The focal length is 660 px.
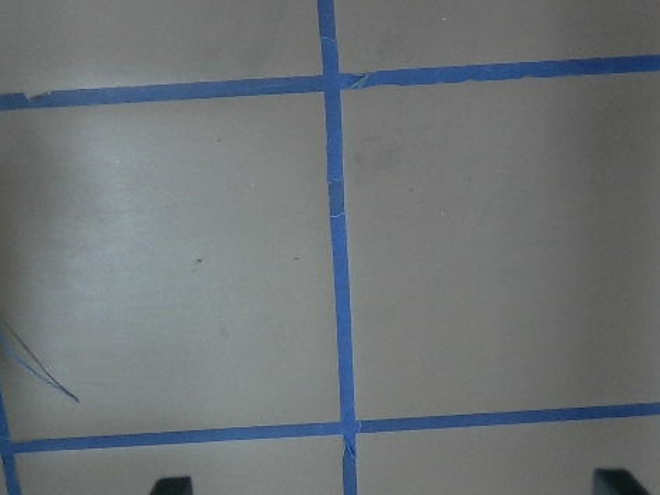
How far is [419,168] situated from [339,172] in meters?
0.05

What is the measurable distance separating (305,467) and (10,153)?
0.29m

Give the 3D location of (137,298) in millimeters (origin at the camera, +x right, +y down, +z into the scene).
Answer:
(-130, 34, 447)

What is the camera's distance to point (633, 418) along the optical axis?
1.544 feet

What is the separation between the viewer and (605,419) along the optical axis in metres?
0.47

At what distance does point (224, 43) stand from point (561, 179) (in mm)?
232

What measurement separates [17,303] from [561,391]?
383 mm

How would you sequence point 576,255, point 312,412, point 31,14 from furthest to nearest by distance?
point 312,412, point 576,255, point 31,14

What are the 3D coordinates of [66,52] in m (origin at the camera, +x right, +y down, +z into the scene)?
(-0.162, -0.120, 0.407)

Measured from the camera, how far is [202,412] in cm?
46.8

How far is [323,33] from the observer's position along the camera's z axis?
405 mm

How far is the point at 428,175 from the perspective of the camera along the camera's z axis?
42.6 cm

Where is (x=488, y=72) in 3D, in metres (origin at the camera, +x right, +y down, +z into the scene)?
(0.099, -0.110, 0.410)

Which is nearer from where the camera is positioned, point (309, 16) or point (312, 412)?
point (309, 16)

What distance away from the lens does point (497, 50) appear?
407mm

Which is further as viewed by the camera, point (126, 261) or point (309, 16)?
point (126, 261)

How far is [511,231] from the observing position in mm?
436

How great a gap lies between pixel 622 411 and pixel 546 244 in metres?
0.14

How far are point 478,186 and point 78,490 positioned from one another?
361 millimetres

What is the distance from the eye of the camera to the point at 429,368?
0.46 m

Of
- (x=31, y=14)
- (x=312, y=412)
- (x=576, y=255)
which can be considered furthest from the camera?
(x=312, y=412)

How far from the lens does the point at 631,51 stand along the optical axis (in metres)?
0.41

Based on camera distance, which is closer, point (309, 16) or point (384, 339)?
point (309, 16)
